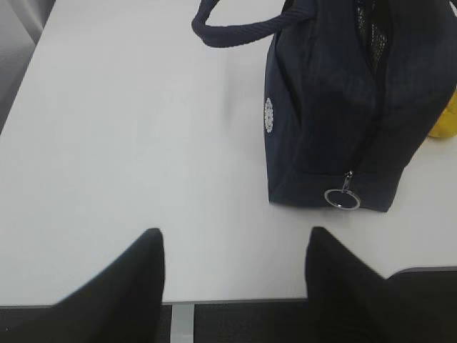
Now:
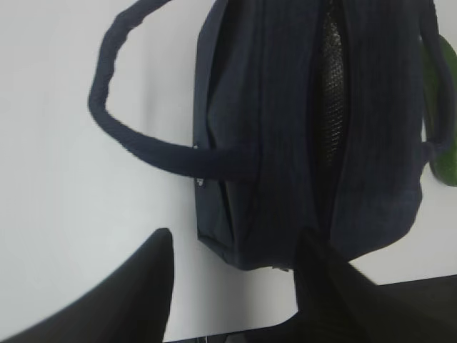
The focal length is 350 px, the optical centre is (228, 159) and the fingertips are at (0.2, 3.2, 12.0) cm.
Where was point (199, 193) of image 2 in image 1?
[268, 146]
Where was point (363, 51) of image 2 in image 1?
out of view
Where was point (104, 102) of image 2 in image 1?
[205, 21]
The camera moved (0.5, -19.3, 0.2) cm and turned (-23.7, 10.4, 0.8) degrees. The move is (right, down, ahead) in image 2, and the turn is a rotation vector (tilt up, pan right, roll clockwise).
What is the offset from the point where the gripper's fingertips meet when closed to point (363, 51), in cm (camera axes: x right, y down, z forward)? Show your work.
In image 1: out of view, so can't triangulate
Estimated depth ≈ 18.7 cm
Right of the camera = (x - centre x) · depth / focal length = (363 - 228) · 18.7 / 350 = 7.2 cm
Down from the camera = (y - centre y) · depth / focal length = (51 - 159) · 18.7 / 350 = -5.8 cm
From the fingertips = (right, down, depth) - fingertips = (7.2, -5.8, 18.7) - (0.2, 3.2, 12.0) = (7.0, -9.0, 6.7) cm
Between the fingers? no
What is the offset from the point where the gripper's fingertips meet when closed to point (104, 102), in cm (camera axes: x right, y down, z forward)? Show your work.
In image 1: (205, 21)
Lens distortion: small
Without the rotation = (205, 21) rotated by (23.7, -10.4, -0.8) degrees = (116, -203)
Parallax in y = -203 - 102 = -305 px
Pixels from centre = -203 - 159 = -362 px
Depth = (focal length · move down - pixels from centre · move ahead) / parallax = (350 · (-19.3) - (-362) · 0.2) / (-305) = (-6755 - (-72.4)) / (-305) = -6682.6 / (-305) = 21.9 cm
Right of the camera = (x - centre x) · depth / focal length = (104 - 228) · 21.9 / 350 = -7.8 cm
Down from the camera = (y - centre y) · depth / focal length = (102 - 159) · 21.9 / 350 = -3.6 cm
From the fingertips = (right, down, depth) - fingertips = (-7.8, -3.6, 21.9) - (0.2, 3.2, 12.0) = (-8.0, -6.8, 9.9) cm
Between the fingers? no
